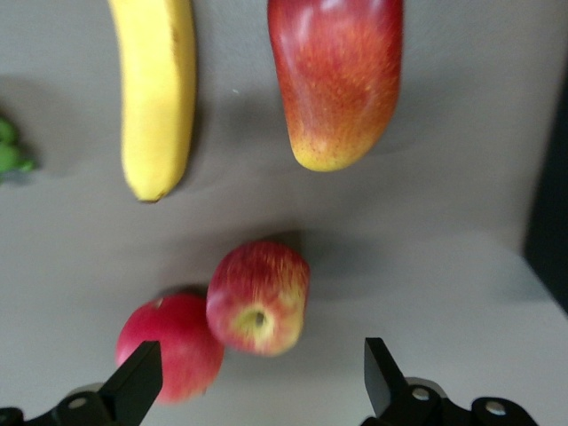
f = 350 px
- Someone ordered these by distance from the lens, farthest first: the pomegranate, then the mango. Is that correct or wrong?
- Correct.
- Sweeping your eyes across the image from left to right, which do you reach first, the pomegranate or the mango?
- The pomegranate.
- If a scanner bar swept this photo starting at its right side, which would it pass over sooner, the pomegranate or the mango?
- The mango.
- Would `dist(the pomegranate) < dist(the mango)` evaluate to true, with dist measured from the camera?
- No.
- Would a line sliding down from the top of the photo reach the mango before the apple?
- Yes.
